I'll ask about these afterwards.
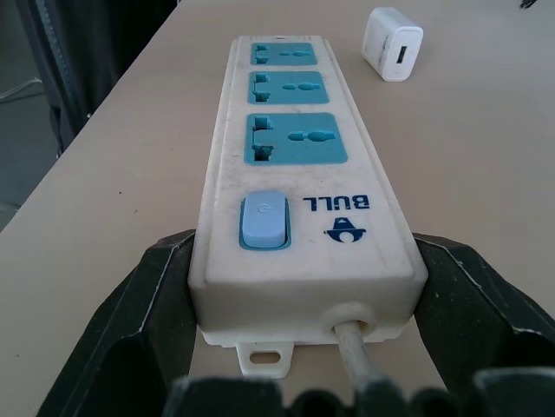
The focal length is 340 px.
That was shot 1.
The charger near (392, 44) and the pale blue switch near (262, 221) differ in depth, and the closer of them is the pale blue switch.
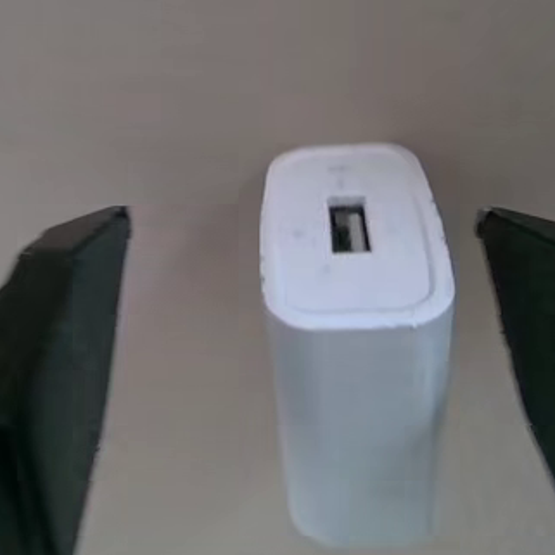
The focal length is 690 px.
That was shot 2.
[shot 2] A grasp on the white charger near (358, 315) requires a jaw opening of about 0.02 meters.
